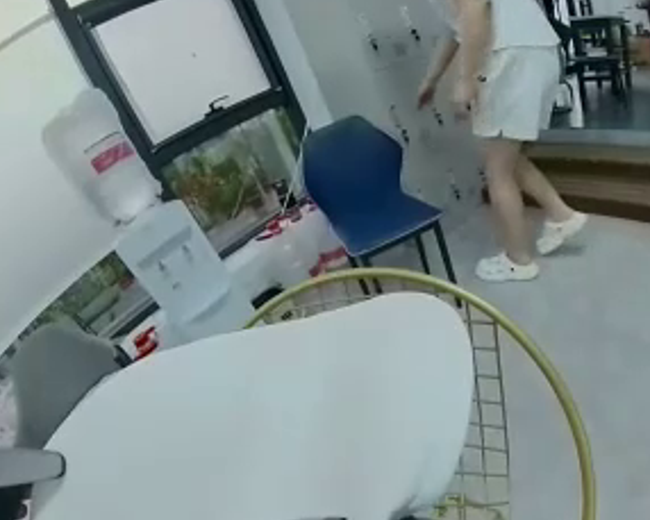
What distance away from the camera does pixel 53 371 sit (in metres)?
0.956

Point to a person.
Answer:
(476, 37)

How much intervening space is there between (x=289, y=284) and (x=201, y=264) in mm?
501

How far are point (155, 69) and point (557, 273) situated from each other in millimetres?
2175

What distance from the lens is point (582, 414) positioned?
73.9cm

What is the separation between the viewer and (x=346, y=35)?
1.553 m

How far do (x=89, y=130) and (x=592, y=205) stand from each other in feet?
7.344

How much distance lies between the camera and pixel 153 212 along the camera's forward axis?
49.50 inches

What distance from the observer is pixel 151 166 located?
5.815 feet

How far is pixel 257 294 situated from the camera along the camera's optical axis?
182.0 cm

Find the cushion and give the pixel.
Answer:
[262, 446]

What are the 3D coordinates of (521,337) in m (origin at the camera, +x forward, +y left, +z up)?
(0.293, -0.190, -0.068)

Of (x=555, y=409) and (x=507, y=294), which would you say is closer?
(x=555, y=409)

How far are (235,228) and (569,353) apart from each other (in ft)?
6.178

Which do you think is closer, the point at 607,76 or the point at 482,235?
the point at 482,235

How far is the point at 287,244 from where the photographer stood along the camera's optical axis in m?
1.697

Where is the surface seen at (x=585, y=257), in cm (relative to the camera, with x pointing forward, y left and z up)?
(130.6, -115.0, 6.9)

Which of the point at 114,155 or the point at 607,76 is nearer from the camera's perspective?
the point at 114,155

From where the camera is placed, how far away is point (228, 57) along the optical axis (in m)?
1.905
